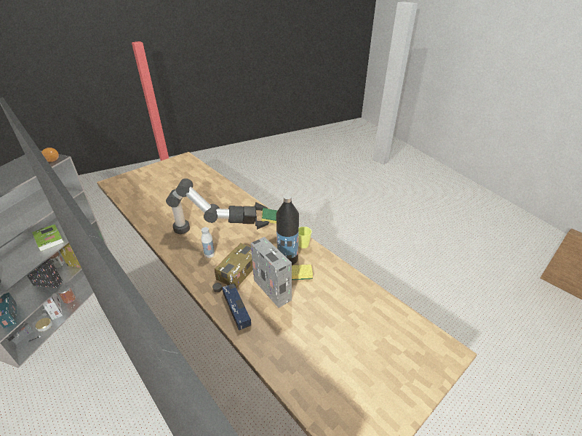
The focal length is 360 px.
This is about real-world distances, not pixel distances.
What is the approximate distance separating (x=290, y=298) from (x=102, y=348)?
1496 millimetres

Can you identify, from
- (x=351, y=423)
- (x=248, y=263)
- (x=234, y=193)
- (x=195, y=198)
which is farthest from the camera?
(x=234, y=193)

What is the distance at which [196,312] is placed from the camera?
7.743 ft

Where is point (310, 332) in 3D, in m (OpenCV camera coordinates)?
(0.066, 0.390, 1.208)

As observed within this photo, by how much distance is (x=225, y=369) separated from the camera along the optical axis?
80.22 inches

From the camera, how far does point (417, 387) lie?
105.7 cm

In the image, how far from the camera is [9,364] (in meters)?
2.053

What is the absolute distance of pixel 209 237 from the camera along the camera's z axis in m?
1.445

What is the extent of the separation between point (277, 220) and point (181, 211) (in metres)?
0.492

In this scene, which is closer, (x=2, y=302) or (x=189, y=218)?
(x=189, y=218)

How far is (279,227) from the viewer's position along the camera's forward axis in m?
1.358

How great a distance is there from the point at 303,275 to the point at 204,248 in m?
0.424

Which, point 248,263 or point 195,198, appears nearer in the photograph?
point 248,263

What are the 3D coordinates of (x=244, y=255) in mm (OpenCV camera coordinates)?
(-185, 150, 1421)

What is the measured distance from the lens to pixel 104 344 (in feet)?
7.110

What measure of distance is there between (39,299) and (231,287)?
1.539m

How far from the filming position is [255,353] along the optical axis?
1145 millimetres

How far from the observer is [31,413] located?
1.843 metres

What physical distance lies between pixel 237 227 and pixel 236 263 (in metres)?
0.310

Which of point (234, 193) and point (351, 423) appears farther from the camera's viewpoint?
point (234, 193)

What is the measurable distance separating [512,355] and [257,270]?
5.764 feet

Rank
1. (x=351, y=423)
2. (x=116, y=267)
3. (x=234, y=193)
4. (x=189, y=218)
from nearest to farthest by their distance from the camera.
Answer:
(x=116, y=267) < (x=351, y=423) < (x=189, y=218) < (x=234, y=193)

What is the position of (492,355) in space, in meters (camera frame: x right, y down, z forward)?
(1.196, 0.820, 2.111)
